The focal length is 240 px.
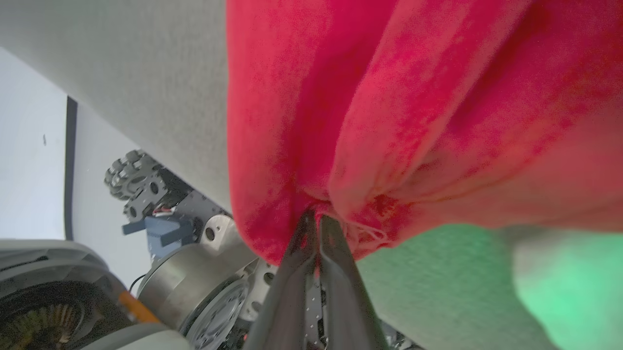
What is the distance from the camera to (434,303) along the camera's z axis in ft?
0.35

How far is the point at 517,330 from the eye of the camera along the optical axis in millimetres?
94

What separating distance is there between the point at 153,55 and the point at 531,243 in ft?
0.66

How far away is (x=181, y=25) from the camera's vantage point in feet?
0.39

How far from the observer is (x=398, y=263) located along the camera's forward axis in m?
0.11

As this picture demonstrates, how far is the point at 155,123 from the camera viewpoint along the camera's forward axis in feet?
0.52

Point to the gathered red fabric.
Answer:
(389, 122)

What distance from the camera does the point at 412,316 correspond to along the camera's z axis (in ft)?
0.37

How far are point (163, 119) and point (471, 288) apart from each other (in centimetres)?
18.9

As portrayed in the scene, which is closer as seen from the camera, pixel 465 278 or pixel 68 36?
pixel 465 278

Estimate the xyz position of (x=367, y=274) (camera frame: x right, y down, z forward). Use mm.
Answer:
(28, 50, 119)

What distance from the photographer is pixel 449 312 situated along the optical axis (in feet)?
0.34

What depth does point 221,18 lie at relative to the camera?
0.11 metres

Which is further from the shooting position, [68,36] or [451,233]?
[68,36]

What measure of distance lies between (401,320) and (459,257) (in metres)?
0.05

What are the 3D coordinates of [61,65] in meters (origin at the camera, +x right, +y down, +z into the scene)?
(-0.216, -0.095, 0.195)

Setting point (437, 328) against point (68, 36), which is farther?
point (68, 36)

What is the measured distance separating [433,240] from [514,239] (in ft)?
0.09
